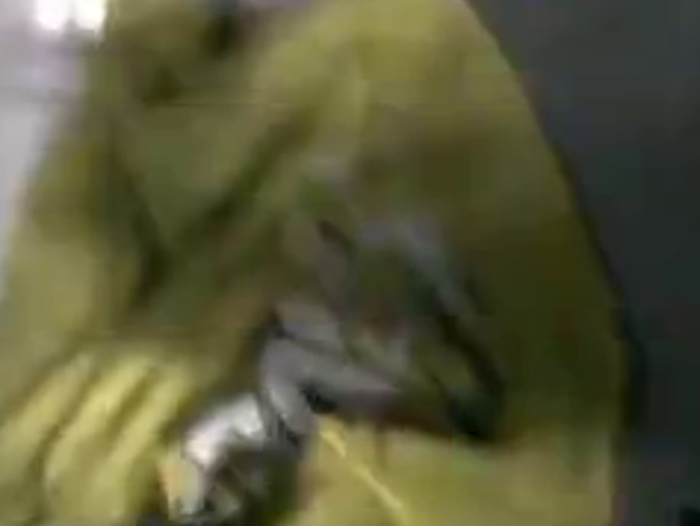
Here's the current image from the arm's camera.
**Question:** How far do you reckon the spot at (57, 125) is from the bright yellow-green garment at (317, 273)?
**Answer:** That's roughly 18.0 cm.

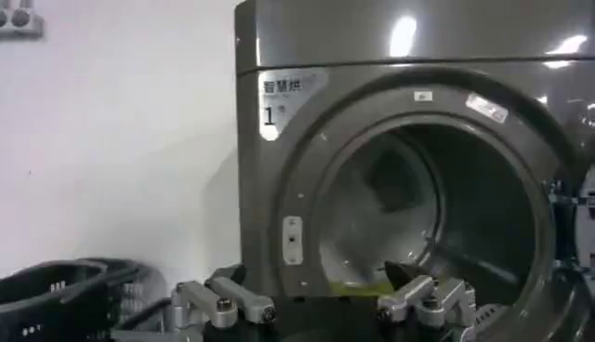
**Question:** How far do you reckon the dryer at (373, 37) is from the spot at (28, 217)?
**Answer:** That's roughly 24.9 cm.

